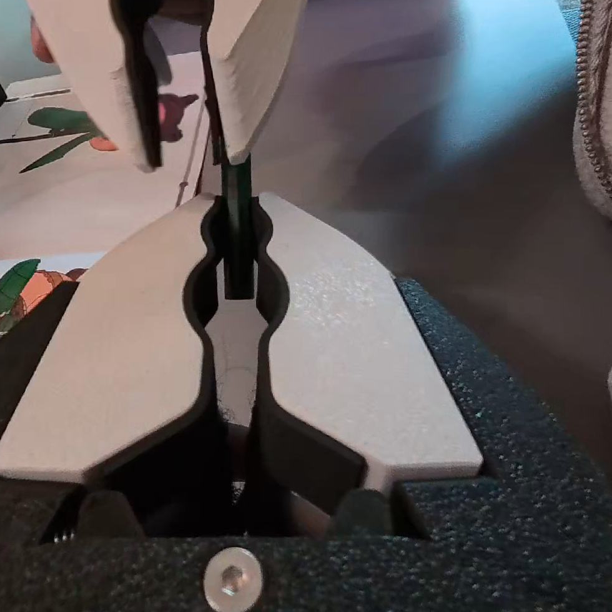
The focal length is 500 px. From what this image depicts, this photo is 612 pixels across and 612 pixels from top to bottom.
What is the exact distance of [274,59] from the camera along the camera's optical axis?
0.098m

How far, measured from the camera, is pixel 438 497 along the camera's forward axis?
6.8 centimetres

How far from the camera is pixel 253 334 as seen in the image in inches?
7.85

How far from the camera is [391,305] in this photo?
0.306 ft

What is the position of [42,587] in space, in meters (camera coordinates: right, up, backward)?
(-0.026, -0.027, -0.051)

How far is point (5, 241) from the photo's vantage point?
0.791 feet

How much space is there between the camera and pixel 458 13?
0.325m

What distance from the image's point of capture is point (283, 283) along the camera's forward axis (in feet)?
0.311

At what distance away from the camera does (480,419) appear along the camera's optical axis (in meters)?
0.077

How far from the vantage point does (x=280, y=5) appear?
0.313ft
